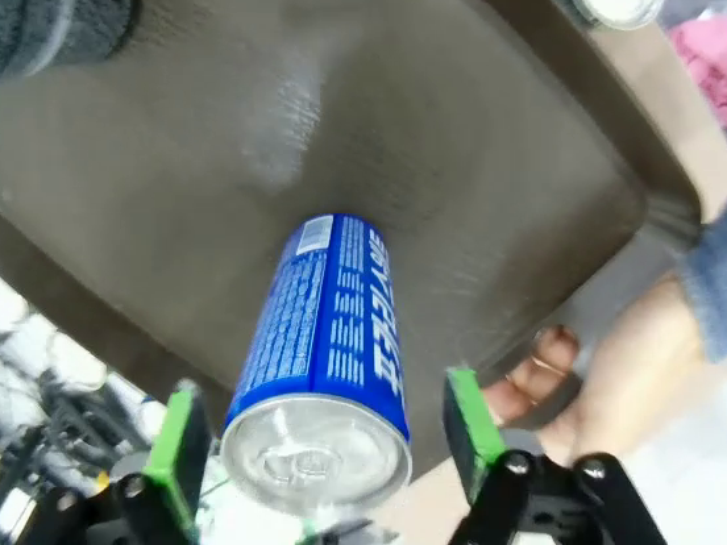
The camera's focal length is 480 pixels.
Could you figure out which of the spot at (610,241) and the blue can located at (331,336) is farther away? The spot at (610,241)
checking depth order, the spot at (390,450) or the spot at (163,187) nearer the camera? The spot at (390,450)
What's the z-distance of the tray located at (336,109) from the camera? 20.9 cm
